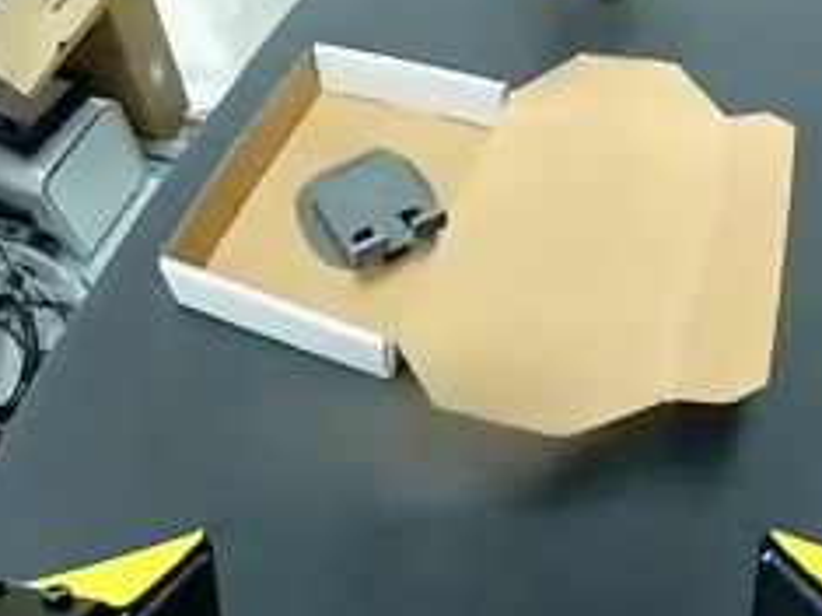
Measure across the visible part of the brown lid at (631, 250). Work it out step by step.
True span ≈ 17.3 cm
Endpoints: (450, 230), (776, 266)
Span in pixels = sqrt((776 - 450)^2 + (266 - 230)^2) = 328 px
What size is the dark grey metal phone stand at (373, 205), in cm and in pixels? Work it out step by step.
True span ≈ 8.2 cm
Endpoints: (307, 239), (429, 178)
Span in pixels = sqrt((429 - 307)^2 + (239 - 178)^2) = 136 px
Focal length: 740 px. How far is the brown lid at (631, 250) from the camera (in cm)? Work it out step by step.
Depth = focal length * true span / span in pixels = 740 * 17.3 / 328 = 39.0 cm
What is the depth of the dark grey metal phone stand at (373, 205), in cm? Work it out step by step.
Depth = focal length * true span / span in pixels = 740 * 8.2 / 136 = 44.6 cm
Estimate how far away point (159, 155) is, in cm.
139.7
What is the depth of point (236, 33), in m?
1.70
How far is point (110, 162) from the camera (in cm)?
118.9
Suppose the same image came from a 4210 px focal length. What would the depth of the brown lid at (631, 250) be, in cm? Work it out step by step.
Depth = focal length * true span / span in pixels = 4210 * 17.3 / 328 = 222.1 cm
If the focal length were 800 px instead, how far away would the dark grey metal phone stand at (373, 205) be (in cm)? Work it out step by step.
Depth = focal length * true span / span in pixels = 800 * 8.2 / 136 = 48.2 cm
